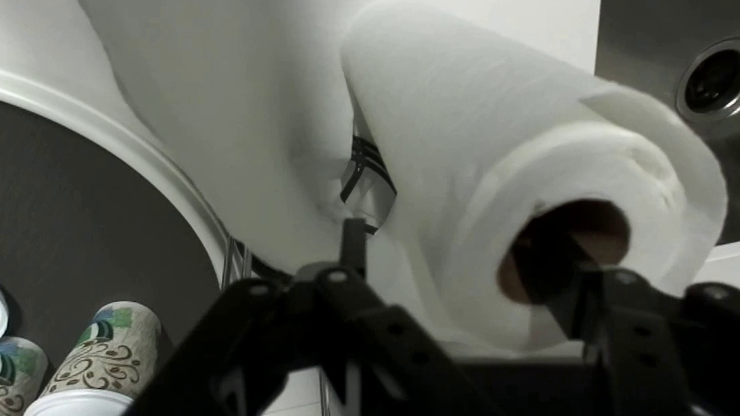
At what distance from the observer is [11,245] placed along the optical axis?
0.41 m

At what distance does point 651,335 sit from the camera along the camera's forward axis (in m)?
0.10

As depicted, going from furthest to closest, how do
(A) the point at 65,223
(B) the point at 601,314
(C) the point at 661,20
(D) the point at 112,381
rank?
(C) the point at 661,20 > (A) the point at 65,223 > (D) the point at 112,381 > (B) the point at 601,314

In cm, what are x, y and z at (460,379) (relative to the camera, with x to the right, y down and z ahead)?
(1.4, 2.7, 8.0)

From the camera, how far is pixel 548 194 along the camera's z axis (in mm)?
141

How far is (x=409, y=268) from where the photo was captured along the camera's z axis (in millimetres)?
249

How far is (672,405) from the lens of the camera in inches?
2.99

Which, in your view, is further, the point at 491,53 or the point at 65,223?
the point at 65,223

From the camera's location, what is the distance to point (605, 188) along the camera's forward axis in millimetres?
141

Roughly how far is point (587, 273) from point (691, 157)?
4.8cm

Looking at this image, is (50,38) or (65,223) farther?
(65,223)

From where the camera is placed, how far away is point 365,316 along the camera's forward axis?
100 millimetres

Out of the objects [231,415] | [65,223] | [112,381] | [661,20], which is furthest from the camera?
[661,20]

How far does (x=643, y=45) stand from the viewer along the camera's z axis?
0.63 meters

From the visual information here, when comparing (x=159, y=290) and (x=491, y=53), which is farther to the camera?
(x=159, y=290)

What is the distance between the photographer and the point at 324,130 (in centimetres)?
40.2

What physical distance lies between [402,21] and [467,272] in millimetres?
186

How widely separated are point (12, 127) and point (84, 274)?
142 millimetres

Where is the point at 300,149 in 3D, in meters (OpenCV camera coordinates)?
(-0.057, -0.048, 0.402)

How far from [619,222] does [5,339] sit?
0.52m

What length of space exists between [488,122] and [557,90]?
2.1cm

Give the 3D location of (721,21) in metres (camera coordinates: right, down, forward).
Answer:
(0.446, -0.238, 0.637)

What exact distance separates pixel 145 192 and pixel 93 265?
9.2 cm
